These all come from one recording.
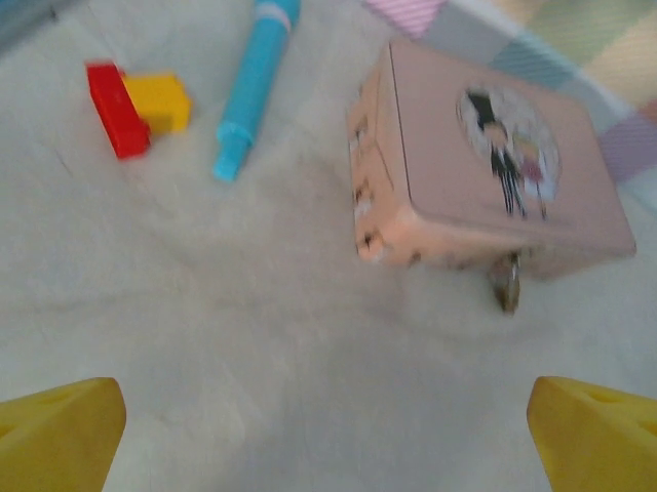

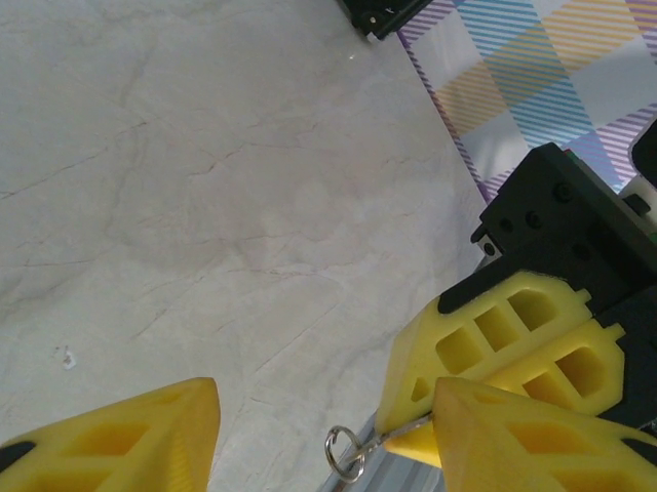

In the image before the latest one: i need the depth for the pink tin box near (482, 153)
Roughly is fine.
About 0.33 m from the camera.
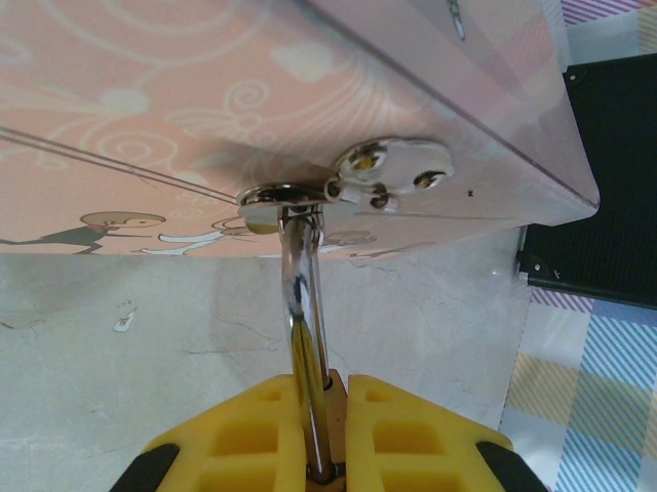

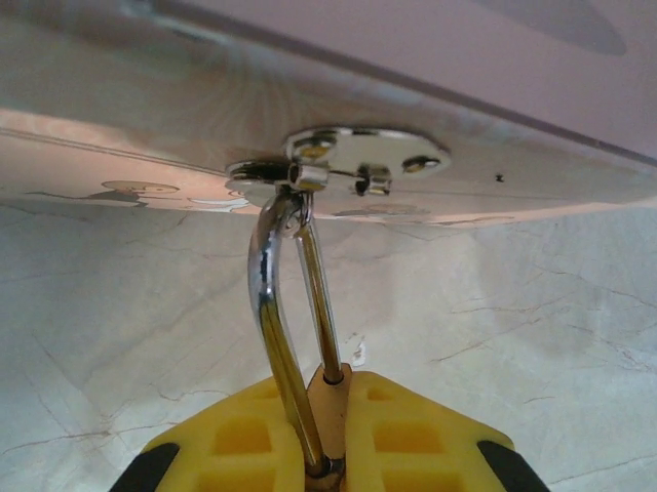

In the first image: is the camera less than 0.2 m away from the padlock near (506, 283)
No
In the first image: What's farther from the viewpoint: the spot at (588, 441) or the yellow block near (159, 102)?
The yellow block near (159, 102).
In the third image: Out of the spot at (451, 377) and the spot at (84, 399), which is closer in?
The spot at (84, 399) is closest.
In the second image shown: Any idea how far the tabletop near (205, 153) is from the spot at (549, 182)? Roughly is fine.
approx 0.24 m
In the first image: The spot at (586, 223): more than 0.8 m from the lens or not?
No
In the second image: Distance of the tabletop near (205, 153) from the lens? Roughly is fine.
About 0.30 m from the camera.
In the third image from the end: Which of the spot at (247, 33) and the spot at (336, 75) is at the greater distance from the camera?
The spot at (336, 75), by depth.
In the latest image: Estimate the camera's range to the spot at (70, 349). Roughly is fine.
The camera is 0.12 m from the spot at (70, 349).
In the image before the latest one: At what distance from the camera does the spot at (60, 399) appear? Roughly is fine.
0.15 m, roughly.
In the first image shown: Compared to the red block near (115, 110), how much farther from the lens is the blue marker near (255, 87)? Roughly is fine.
Close to 0.06 m.
